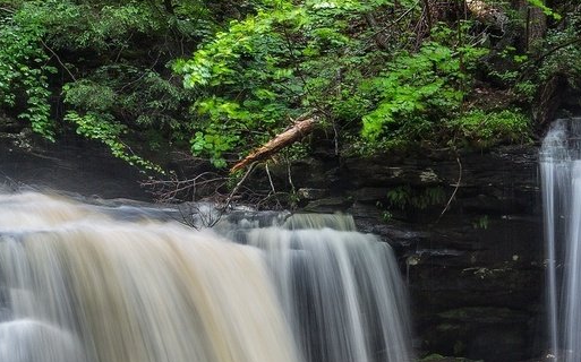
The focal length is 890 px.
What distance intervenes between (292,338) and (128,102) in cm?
422

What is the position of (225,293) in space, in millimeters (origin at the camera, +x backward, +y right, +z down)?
(-8993, -664, 1142)

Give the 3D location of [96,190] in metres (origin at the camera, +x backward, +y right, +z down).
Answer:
(-11.14, -2.47, 0.12)

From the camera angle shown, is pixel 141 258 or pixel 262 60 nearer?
pixel 141 258

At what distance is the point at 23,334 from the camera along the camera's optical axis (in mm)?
7570

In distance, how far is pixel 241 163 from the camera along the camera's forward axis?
1036 cm

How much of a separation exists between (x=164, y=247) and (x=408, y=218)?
9.34ft

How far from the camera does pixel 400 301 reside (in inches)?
389

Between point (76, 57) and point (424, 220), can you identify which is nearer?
point (424, 220)

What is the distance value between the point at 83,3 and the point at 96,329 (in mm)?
5493

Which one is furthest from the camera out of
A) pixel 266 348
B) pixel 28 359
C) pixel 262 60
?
pixel 262 60

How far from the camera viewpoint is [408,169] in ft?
33.1

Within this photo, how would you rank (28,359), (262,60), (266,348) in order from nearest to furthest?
1. (28,359)
2. (266,348)
3. (262,60)

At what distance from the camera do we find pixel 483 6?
11667mm

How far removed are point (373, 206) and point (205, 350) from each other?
281 centimetres

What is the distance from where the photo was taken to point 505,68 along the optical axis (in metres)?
11.6

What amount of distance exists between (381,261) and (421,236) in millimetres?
540

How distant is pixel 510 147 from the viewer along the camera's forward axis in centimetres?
1009

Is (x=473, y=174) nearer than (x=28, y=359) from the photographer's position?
No

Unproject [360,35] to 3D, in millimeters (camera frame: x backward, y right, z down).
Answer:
(-11769, 895, -1900)

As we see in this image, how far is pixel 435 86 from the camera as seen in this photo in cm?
991

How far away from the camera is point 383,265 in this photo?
990 cm

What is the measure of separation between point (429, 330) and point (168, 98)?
15.2ft
